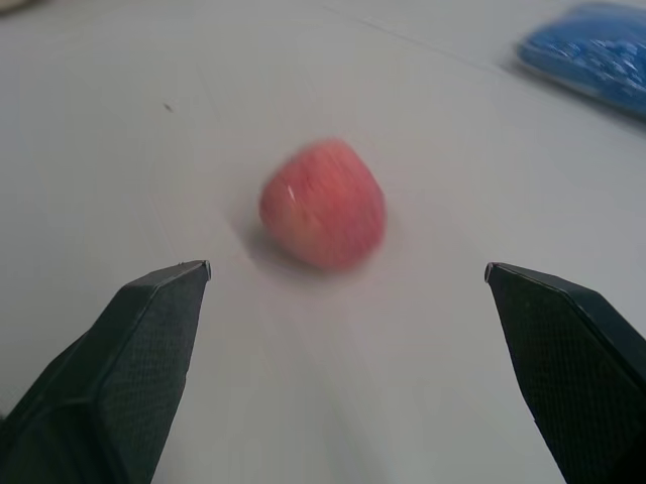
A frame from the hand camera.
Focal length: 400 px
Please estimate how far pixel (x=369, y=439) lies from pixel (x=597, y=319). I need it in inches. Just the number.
4.4
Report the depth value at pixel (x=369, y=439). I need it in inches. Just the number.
6.0
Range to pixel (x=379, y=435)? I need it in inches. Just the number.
6.0
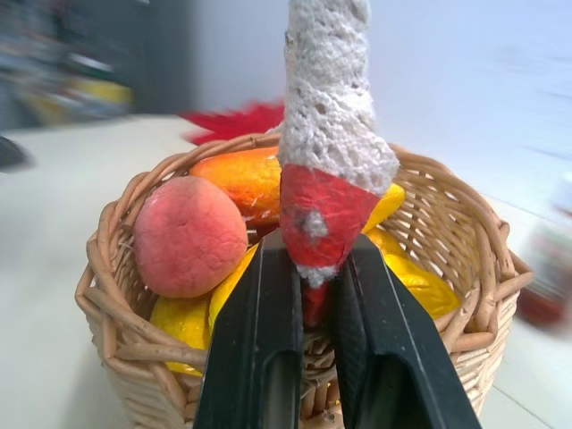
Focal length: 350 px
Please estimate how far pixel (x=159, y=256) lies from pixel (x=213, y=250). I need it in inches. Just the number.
0.9
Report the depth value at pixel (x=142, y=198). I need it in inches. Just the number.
7.4
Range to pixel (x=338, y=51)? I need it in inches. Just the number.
2.4
